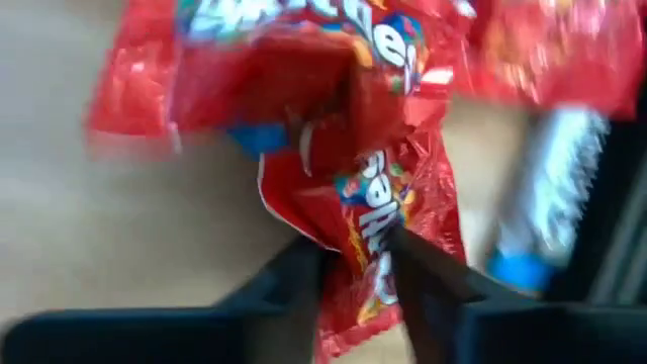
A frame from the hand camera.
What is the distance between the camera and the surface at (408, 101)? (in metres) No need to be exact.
0.08 metres
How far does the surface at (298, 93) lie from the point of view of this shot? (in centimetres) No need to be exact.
8 centimetres
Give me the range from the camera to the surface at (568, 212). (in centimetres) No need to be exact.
13 centimetres
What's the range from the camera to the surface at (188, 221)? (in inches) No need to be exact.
4 inches
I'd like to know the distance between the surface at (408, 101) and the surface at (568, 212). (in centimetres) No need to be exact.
9 centimetres
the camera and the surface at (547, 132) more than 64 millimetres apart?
Yep
